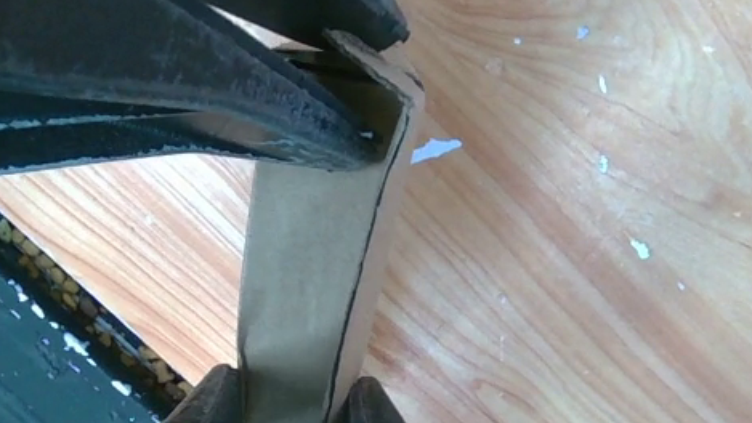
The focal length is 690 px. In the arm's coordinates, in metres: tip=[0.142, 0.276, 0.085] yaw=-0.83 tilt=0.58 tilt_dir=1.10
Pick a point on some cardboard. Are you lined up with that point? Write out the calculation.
Cardboard: pixel (324, 215)
Going straight down, the gripper lands at: (297, 383)
Gap right in the image: about 0.009 m
Gap up in the image: about 0.039 m
Image right, in the arm's axes = (cos(yaw), sin(yaw)) = (cos(-0.83), sin(-0.83)) = (0.675, -0.738)
Image up, in the arm's axes = (-sin(yaw), cos(yaw)) = (0.738, 0.675)
Move = gap right * image right + gap up * image up = 0.009 * (0.675, -0.738) + 0.039 * (0.738, 0.675) = (0.035, 0.020) m
Target = tip + move = (0.142, 0.276) + (0.035, 0.020) = (0.177, 0.296) m
Length of the move = sqrt(0.035^2 + 0.020^2) = 0.040 m
Lined up (within 0.02 m)? 0.040 >= 0.02, so no
